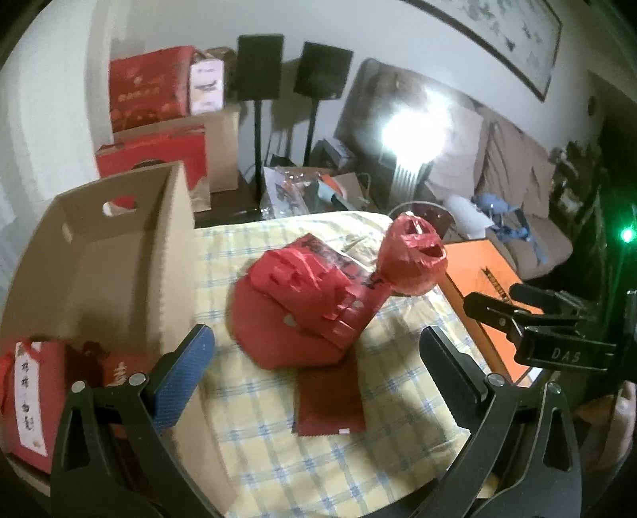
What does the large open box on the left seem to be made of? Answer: Brown cardboard
Can you tell how far the surface at x=520, y=195 is from the camera, in cm? Answer: 116.0 centimetres.
Depth reading at the surface at x=347, y=58, in cm? Answer: 67.1 centimetres.
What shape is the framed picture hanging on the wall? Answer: Rectangular
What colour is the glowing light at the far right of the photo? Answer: The glowing light at the far right is green.
